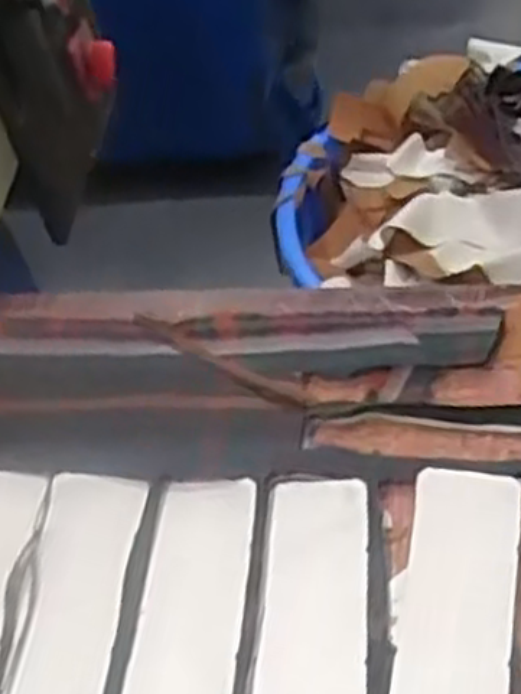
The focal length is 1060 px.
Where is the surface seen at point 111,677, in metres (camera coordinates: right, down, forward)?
(-0.071, 0.160, 0.516)

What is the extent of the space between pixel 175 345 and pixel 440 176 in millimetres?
684

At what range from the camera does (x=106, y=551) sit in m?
0.559

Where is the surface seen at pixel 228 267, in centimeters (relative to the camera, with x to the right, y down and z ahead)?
(-6.5, -16.8, 228.3)

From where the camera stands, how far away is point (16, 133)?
0.894 m

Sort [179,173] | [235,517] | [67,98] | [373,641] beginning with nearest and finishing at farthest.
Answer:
[373,641]
[235,517]
[67,98]
[179,173]

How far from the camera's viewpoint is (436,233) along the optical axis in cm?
120.5

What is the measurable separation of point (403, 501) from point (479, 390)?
8.3 cm

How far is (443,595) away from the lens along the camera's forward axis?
1.692 feet

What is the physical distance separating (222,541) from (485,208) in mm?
739

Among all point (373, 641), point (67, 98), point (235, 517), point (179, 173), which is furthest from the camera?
point (179, 173)

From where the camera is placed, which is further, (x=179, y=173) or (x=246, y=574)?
(x=179, y=173)

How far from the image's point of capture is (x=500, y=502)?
1.759 feet

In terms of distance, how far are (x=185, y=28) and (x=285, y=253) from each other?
0.601 meters

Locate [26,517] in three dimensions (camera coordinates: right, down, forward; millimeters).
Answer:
(-123, 91, 575)

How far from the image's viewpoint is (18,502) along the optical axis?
583 mm

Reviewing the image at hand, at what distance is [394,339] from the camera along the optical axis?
2.014 ft

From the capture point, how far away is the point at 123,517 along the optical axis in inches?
22.43

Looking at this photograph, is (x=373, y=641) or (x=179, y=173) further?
(x=179, y=173)

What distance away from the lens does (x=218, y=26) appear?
1.795 m

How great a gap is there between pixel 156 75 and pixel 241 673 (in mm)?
1411

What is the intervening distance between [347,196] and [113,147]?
2.172 ft
